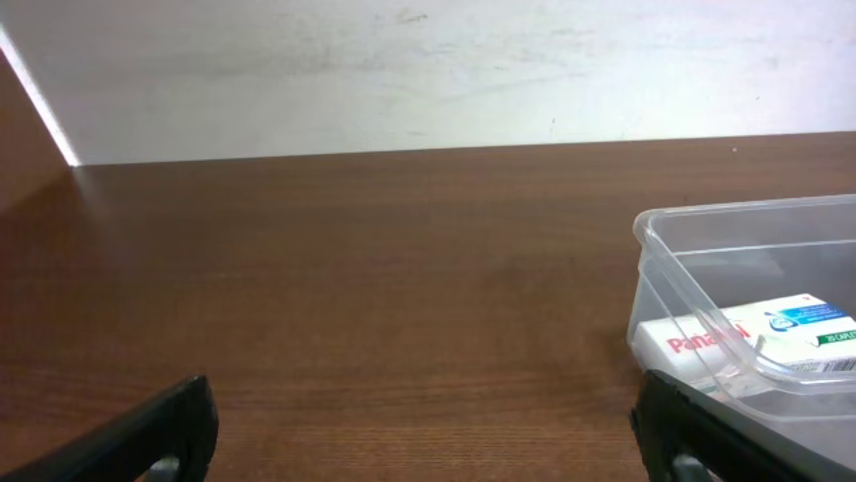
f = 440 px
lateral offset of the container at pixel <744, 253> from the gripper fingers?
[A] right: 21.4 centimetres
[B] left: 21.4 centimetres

A

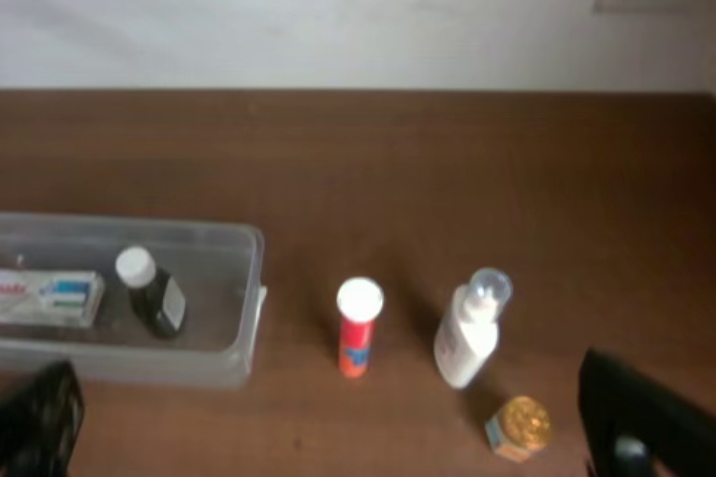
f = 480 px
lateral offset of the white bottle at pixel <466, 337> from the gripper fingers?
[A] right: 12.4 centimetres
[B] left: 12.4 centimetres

A

